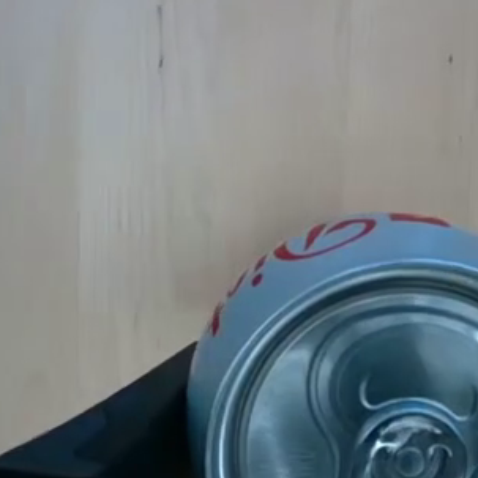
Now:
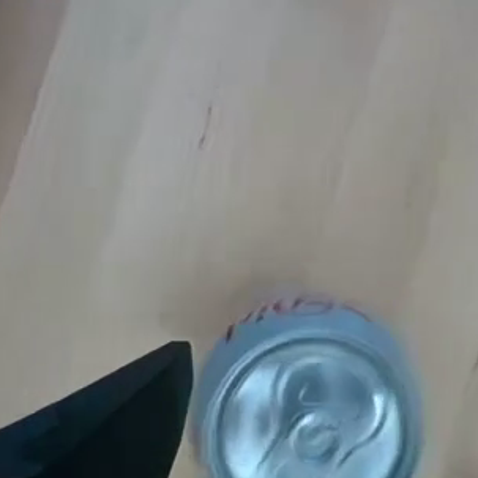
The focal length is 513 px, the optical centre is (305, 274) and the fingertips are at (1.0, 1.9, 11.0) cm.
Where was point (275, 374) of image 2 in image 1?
[306, 367]
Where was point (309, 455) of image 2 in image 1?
out of view
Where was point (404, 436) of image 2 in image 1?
out of view
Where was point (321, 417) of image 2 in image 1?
[409, 423]
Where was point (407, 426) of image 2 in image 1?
out of view
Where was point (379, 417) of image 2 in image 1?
out of view
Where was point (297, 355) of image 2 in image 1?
[338, 322]
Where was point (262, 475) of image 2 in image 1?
out of view
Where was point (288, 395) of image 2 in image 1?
[341, 398]
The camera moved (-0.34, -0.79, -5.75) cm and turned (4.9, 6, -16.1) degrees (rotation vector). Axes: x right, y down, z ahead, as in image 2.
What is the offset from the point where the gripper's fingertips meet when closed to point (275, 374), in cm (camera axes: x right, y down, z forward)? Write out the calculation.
In image 1: (306, 367)
Lens distortion: small
With the camera's turn undone = (306, 367) rotated by (-4.9, -6, 16.1) degrees = (219, 402)
Shift in x = 219 - 275 = -56 px
Pixels from centre = 219 - 305 = -86 px
Depth = (focal length × move right - pixels from centre × move ahead) / shift = (513 × (-0.34) - (-86) × (-5.75)) / (-56) = (-174.42 - 494.5) / (-56) = -668.92 / (-56) = 11.9 cm
Right of the camera = (x - centre x) × depth / focal length = (275 - 305) × 11.9 / 513 = -0.7 cm
Down from the camera = (y - centre y) × depth / focal length = (374 - 274) × 11.9 / 513 = 2.3 cm
From the fingertips = (right, down, depth) - fingertips = (-0.7, 2.3, 11.9) - (1.0, 1.9, 11.0) = (-1.7, 0.4, 0.9) cm
Between the fingers? maybe
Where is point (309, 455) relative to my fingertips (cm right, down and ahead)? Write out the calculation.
In image 1: out of view, so can't triangulate
Estimated depth ≈ 12.0 cm
Right of the camera = (x - centre x) × depth / focal length = (309 - 305) × 12.0 / 513 = 0.1 cm
Down from the camera = (y - centre y) × depth / focal length = (455 - 274) × 12.0 / 513 = 4.2 cm
From the fingertips = (right, down, depth) - fingertips = (0.1, 4.2, 12.0) - (1.0, 1.9, 11.0) = (-0.9, 2.3, 1.0) cm
Between the fingers? no
